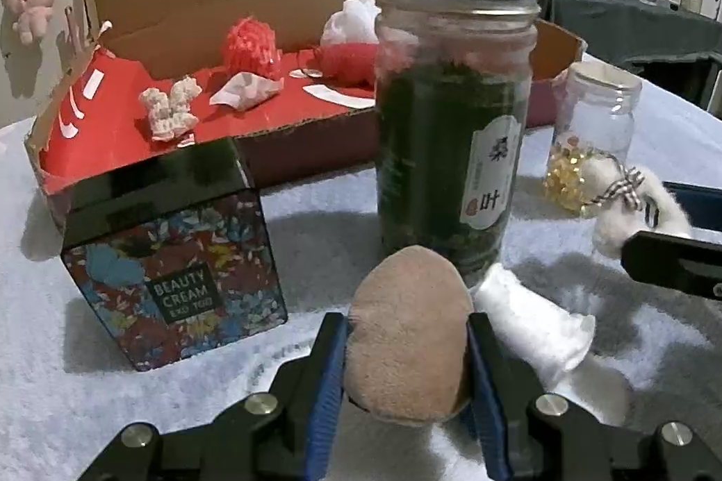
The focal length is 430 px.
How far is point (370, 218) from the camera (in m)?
0.214
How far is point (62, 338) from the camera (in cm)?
13.6
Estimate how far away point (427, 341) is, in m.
0.104
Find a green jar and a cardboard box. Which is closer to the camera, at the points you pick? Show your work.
Green jar: pixel (456, 28), depth ≈ 11.6 cm
Cardboard box: pixel (169, 3), depth ≈ 33.6 cm
Depths: 11.6 < 33.6
Closer to the camera: green jar
